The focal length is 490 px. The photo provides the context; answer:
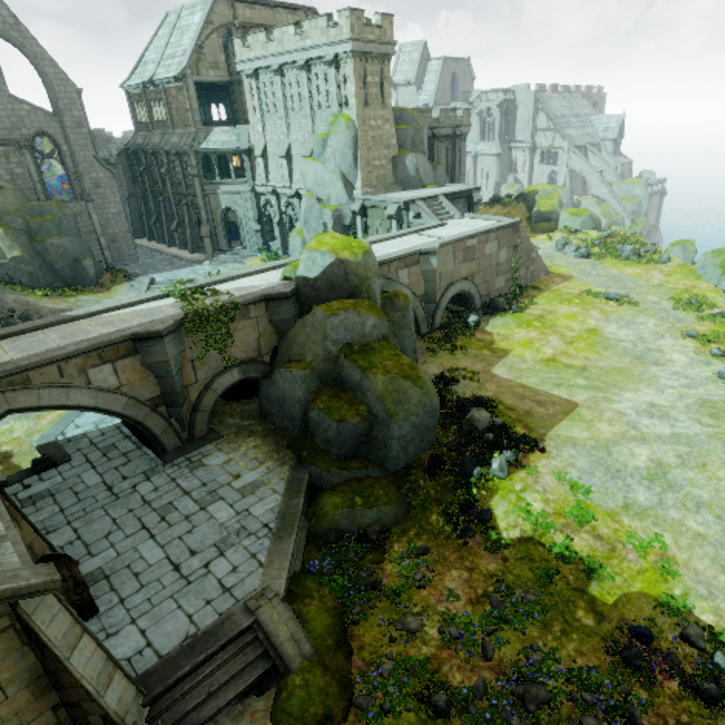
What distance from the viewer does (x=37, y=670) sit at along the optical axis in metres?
9.31

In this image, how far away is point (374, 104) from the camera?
1367 inches

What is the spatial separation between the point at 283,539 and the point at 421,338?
49.4ft

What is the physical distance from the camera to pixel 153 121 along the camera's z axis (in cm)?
4983

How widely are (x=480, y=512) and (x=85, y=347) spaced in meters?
13.4

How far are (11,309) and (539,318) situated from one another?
111ft

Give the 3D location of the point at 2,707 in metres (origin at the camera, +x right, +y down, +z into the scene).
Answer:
(-6.33, 6.11, 9.07)

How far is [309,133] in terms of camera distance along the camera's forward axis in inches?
1485

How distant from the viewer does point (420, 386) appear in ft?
55.4

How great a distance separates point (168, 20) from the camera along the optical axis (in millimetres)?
48470

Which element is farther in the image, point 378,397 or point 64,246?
point 64,246

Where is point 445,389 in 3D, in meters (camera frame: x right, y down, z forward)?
(3.71, 1.20, 21.62)

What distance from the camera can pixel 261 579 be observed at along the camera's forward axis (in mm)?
13391

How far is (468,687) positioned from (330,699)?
3.22 m

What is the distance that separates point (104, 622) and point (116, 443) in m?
8.82

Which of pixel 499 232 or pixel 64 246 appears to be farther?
pixel 64 246

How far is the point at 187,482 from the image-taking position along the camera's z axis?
1757 cm

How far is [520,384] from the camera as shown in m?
21.7

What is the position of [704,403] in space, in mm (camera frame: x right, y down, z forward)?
(13994, 1666, 19112)

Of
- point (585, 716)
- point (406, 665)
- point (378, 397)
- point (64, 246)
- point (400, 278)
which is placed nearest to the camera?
point (585, 716)

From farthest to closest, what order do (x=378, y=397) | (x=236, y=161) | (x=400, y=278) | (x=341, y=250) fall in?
(x=236, y=161)
(x=400, y=278)
(x=341, y=250)
(x=378, y=397)

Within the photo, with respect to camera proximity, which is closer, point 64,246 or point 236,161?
point 64,246

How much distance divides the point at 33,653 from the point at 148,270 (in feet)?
133
